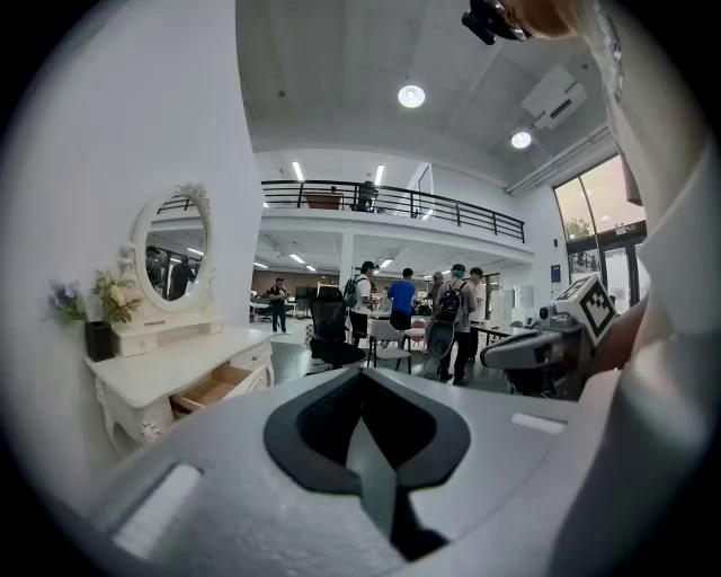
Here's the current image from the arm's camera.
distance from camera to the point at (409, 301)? 344.7 cm.
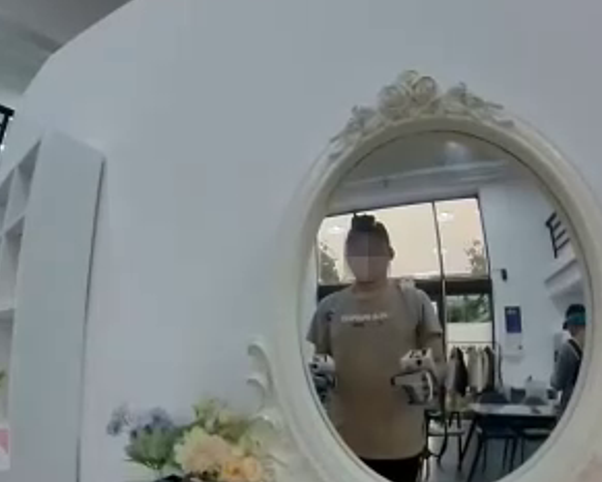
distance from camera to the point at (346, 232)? 61.9 cm.
